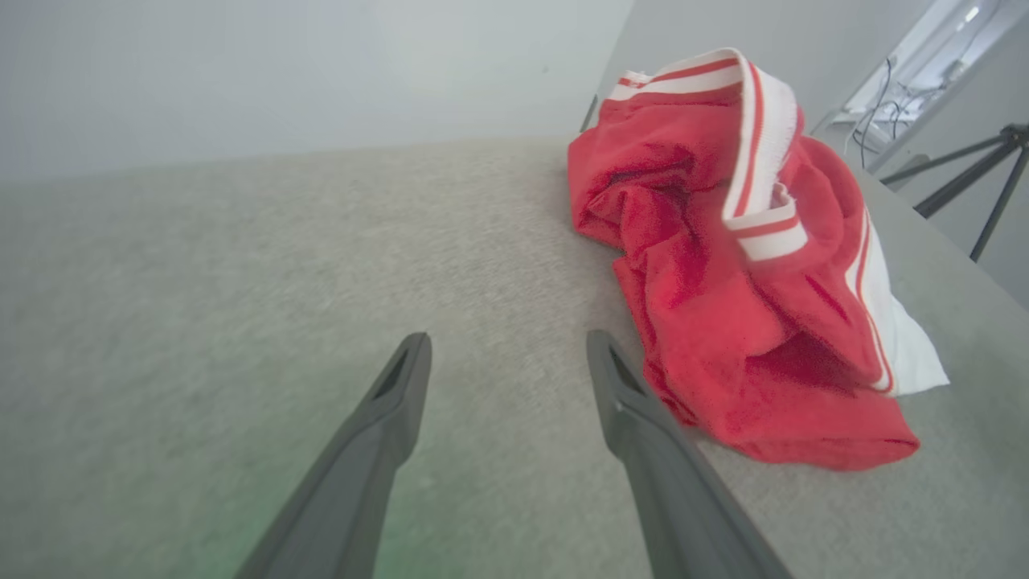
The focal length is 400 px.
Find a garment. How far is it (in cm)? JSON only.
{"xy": [739, 281], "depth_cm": 15.2}
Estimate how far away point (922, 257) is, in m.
0.377
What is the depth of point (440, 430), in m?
0.148
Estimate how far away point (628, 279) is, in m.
0.208
